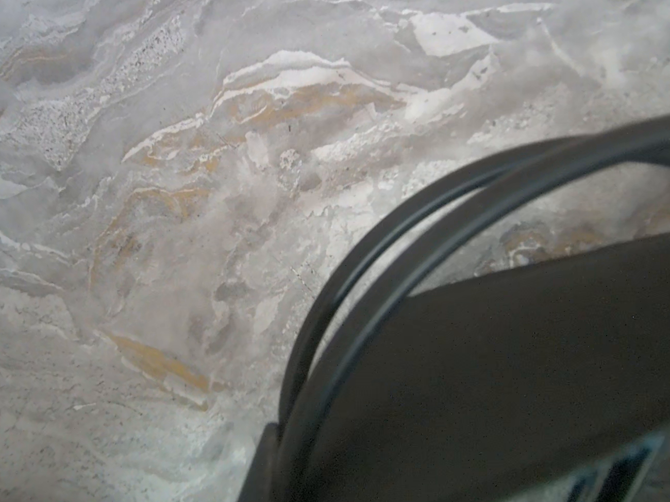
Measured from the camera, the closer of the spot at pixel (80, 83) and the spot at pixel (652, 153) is the spot at pixel (652, 153).
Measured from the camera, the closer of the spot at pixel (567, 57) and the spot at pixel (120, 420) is the spot at pixel (120, 420).
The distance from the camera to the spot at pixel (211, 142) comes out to 0.151 meters.
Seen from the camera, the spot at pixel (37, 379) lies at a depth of 0.139 meters.
